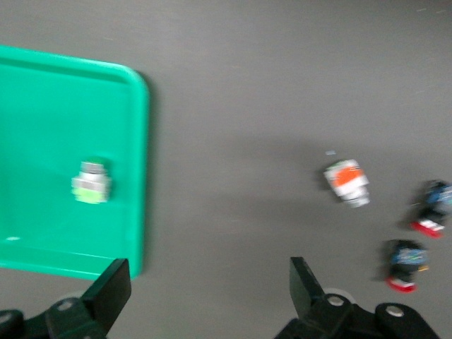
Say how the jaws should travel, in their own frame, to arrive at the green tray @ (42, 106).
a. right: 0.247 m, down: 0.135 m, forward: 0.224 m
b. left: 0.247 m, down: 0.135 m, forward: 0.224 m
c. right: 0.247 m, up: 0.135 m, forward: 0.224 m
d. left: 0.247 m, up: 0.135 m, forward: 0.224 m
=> d. left: 0.247 m, up: 0.135 m, forward: 0.224 m
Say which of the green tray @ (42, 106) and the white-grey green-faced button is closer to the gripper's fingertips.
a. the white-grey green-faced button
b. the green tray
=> a. the white-grey green-faced button
